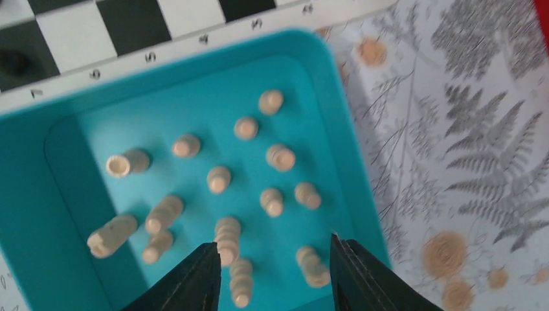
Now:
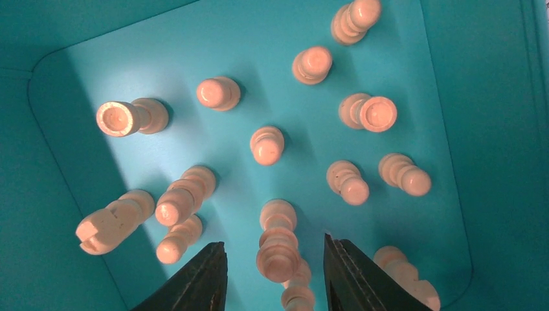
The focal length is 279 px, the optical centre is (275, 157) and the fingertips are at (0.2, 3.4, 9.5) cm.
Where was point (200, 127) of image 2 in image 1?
[171, 168]
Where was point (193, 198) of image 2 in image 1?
[169, 216]
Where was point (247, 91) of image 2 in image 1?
[205, 143]
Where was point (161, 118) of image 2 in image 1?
[145, 163]
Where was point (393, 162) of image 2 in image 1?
[301, 188]
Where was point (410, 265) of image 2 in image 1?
[316, 256]
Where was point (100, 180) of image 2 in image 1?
[95, 208]
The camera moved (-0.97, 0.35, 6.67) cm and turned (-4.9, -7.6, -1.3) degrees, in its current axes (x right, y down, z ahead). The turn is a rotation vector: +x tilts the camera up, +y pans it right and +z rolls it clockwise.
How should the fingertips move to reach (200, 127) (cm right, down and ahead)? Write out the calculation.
In image 1: (171, 168)
Lens distortion: small
With the camera's turn undone = (171, 168) rotated by (4.9, 7.6, 1.3) degrees = (211, 142)
Disparity in y = 142 - 127 = 15 px
Pixels from centre = 142 - 157 = -15 px
Depth = (focal length * move down - pixels from centre * move ahead) / disparity = (279 * 0.35 - (-15) * 6.67) / 15 = (97.65 - (-100.05)) / 15 = 197.7 / 15 = 13.2 cm
Right of the camera = (x - centre x) * depth / focal length = (200 - 275) * 13.2 / 279 = -3.5 cm
Down from the camera = (y - centre y) * depth / focal length = (127 - 157) * 13.2 / 279 = -1.4 cm
From the fingertips = (right, down, depth) - fingertips = (-3.5, -1.4, 13.2) - (0.2, 3.4, 9.5) = (-3.7, -4.8, 3.7) cm
Between the fingers? no
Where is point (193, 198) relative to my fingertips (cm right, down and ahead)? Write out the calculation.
In image 1: (169, 216)
Lens distortion: small, but the point shifts too little to triangulate reliably
Depth ≈ 11.0 cm
Right of the camera = (x - centre x) * depth / focal length = (193 - 275) * 11.0 / 279 = -3.2 cm
Down from the camera = (y - centre y) * depth / focal length = (198 - 157) * 11.0 / 279 = 1.6 cm
From the fingertips = (right, down, depth) - fingertips = (-3.2, 1.6, 11.0) - (0.2, 3.4, 9.5) = (-3.4, -1.8, 1.5) cm
Between the fingers? no
